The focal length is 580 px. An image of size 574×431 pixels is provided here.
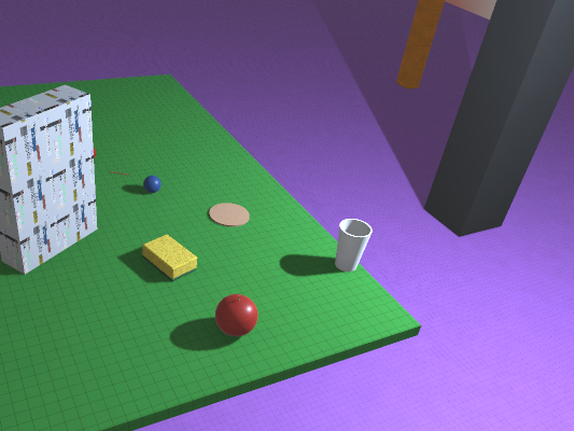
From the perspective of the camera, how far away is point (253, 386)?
947 mm

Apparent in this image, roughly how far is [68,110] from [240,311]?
464 mm

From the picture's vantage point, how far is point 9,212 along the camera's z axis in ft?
3.26

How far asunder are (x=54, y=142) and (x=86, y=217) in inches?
7.94

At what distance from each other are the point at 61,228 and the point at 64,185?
92 mm

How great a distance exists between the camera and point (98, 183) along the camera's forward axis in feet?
4.46

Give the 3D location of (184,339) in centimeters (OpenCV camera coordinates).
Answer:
(-17.7, 21.4, 98.6)

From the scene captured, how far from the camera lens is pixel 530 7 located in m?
2.13

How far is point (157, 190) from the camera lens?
134.9cm

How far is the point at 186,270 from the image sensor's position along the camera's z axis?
112.4 centimetres

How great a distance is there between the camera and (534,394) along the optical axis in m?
1.86

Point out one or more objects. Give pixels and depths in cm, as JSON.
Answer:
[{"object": "sponge", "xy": [169, 258], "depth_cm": 111.4}, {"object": "box", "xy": [40, 175], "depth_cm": 100.6}, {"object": "cup", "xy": [351, 244], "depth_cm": 117.4}, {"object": "coaster", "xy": [228, 214], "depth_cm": 132.4}]

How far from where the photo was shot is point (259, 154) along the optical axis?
115.57 inches

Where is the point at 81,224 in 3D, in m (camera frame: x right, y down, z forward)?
(-0.417, 0.018, 1.156)

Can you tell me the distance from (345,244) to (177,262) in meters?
0.34
